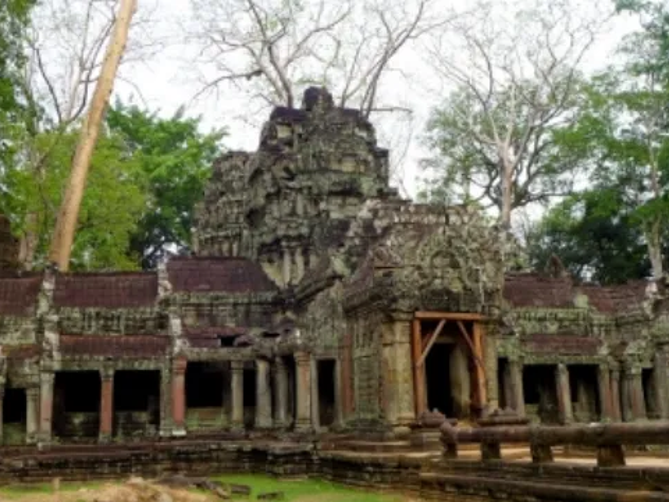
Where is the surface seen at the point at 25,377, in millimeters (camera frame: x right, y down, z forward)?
(-7326, 3005, 18667)

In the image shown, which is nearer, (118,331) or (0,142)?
(118,331)

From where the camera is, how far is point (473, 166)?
42812mm

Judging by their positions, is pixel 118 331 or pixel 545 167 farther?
pixel 545 167

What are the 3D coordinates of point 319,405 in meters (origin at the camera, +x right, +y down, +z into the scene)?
(-0.39, 3.80, 19.79)

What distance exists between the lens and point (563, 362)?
23.2 metres

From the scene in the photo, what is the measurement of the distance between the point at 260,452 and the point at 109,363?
4.33m

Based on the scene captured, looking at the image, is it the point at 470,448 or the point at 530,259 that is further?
the point at 530,259

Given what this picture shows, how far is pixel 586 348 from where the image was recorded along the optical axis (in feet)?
77.7

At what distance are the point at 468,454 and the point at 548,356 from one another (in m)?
10.3

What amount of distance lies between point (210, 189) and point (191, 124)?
48.1 feet

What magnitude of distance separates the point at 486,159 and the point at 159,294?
24880mm

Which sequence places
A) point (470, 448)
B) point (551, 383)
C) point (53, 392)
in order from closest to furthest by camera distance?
point (470, 448) < point (53, 392) < point (551, 383)

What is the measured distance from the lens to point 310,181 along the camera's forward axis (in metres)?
24.5

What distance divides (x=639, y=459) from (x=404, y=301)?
191 inches

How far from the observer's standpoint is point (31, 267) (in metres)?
32.6

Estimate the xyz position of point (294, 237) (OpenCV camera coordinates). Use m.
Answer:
(-1.23, -0.42, 24.30)

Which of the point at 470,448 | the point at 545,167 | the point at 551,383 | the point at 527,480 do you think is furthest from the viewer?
the point at 545,167

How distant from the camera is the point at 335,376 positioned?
18.6m

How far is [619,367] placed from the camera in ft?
78.2

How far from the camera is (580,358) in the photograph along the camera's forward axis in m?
23.3

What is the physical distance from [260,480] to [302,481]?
36.9 inches

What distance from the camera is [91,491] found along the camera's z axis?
485 inches
